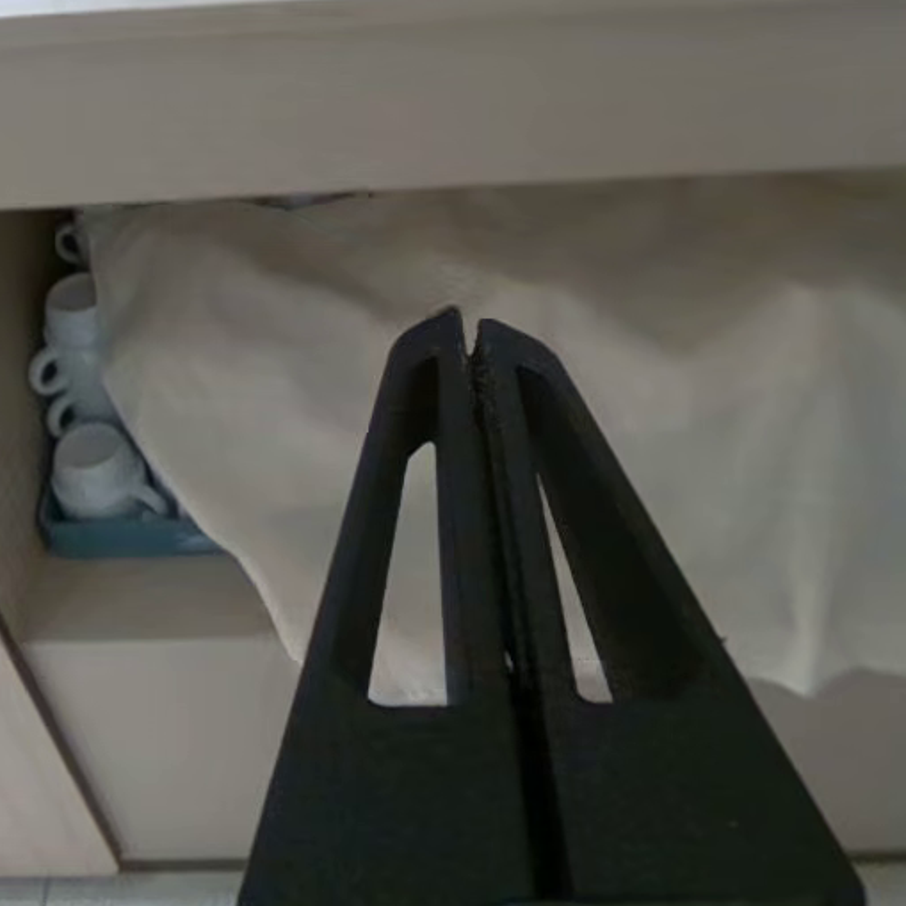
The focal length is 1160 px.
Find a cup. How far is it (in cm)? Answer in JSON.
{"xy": [104, 490], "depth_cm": 90.1}
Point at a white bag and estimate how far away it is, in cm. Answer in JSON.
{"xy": [807, 330], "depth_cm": 76.8}
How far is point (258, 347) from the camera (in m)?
0.84
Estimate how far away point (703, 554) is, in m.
0.83
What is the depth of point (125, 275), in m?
0.88
